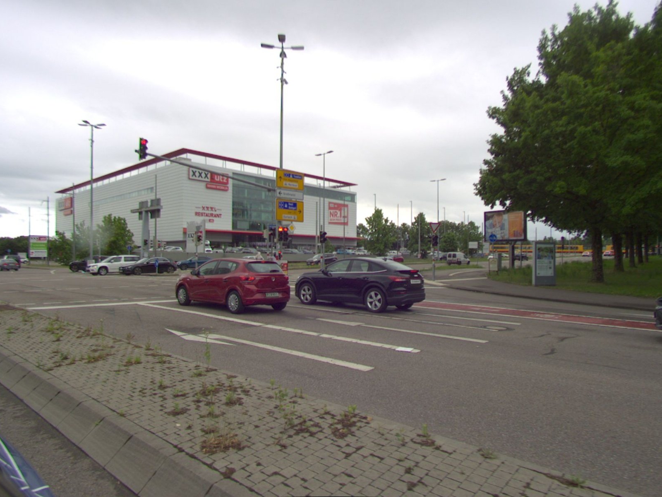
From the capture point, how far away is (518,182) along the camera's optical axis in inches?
844

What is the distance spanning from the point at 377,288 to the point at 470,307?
385 centimetres

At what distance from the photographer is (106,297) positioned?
14.4 metres

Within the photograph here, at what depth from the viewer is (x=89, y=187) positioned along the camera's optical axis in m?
40.6

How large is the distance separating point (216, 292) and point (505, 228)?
32.1 metres

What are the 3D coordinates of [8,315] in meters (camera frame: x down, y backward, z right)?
(1.33, -8.52, -6.61)

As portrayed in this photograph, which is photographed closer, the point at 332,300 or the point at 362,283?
the point at 362,283

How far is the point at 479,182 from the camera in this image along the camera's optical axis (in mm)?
25711

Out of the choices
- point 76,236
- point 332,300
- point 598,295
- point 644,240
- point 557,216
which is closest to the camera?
point 332,300

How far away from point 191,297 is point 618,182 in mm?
20333

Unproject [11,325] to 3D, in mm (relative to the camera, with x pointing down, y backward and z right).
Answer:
(1307, -7284, -5604)

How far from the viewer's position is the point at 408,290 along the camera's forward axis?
1179 centimetres

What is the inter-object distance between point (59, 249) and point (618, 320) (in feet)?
297

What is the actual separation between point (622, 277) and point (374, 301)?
2491cm

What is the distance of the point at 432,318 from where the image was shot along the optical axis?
36.5ft

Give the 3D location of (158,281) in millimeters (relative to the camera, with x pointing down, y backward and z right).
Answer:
(1906, -25074, -10423)

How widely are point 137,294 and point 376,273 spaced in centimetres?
979

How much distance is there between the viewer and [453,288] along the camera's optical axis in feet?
75.6

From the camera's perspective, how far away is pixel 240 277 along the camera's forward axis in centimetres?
1084

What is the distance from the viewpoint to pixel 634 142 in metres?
18.2

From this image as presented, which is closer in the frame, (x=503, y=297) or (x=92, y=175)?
(x=503, y=297)

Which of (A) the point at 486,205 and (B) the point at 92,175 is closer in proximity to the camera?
(A) the point at 486,205

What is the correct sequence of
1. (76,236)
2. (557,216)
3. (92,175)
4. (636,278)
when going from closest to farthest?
(557,216) → (636,278) → (92,175) → (76,236)
